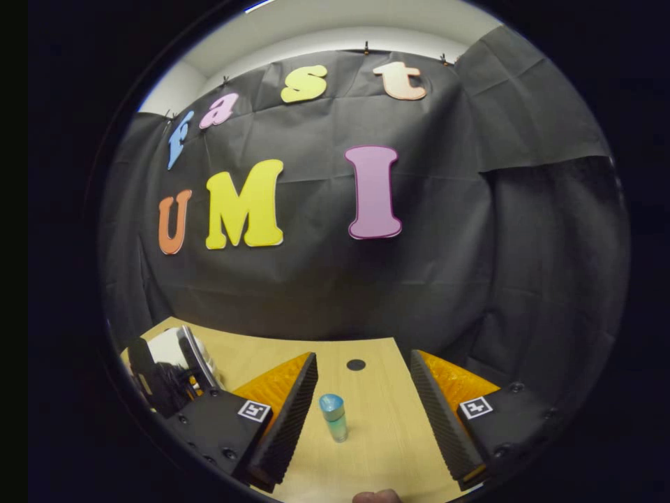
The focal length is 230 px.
Prompt: Give me the range from the camera to the blue tube at (334,416).
Response: 10 inches

Prompt: How far does the camera sit from the spot at pixel (308,204)?
Response: 28 inches

Prompt: Guess how far the spot at pixel (246,346) is from the lens.
Response: 27 inches

Prompt: How far is the spot at pixel (539,230) from me, looking through this camera?
Response: 20 inches

